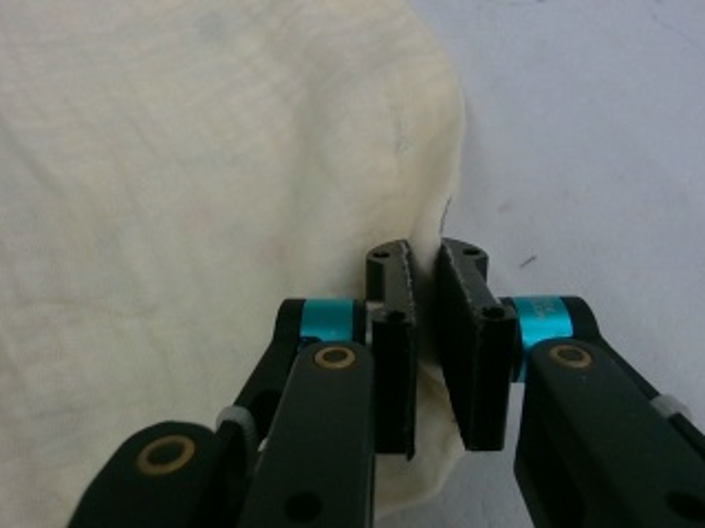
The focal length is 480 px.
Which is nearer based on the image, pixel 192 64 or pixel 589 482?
pixel 589 482

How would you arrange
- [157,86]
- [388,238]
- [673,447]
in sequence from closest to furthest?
1. [673,447]
2. [388,238]
3. [157,86]

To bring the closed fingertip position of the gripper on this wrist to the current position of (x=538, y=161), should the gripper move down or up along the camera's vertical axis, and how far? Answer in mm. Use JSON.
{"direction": "up", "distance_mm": 32}

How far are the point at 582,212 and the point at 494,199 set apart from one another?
2.1 centimetres

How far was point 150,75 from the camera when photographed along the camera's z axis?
14.0cm

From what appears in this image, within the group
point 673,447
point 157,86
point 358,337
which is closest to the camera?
point 673,447

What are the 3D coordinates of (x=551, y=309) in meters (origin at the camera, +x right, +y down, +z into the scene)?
(0.031, 0.007, 0.074)

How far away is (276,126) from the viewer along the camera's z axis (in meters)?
0.129

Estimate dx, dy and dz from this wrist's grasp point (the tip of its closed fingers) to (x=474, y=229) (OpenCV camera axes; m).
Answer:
(0.016, -0.015, 0.002)

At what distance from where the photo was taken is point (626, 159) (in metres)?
0.116

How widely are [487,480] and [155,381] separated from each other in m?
0.076

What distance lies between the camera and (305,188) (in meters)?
0.104

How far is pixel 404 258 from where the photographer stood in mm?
88

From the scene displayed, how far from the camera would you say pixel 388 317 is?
7.5cm

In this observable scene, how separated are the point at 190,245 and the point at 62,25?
0.297ft

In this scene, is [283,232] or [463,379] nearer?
[463,379]

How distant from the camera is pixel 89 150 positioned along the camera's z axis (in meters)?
0.134

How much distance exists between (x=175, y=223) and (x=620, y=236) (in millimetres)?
109

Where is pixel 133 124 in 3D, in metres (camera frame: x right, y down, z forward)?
(-0.061, -0.039, 0.135)

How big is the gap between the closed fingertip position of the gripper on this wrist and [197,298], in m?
0.051

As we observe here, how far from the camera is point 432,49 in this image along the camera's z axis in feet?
0.419

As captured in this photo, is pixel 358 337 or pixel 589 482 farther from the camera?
pixel 358 337

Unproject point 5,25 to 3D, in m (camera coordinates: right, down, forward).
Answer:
(-0.109, -0.075, 0.154)

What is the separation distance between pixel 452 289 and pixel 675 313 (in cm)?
5.8

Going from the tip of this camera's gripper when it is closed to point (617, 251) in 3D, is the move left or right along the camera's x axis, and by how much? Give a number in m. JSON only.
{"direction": "right", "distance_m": 0.048}

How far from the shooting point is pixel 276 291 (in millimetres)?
104

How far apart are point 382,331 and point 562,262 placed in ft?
0.192
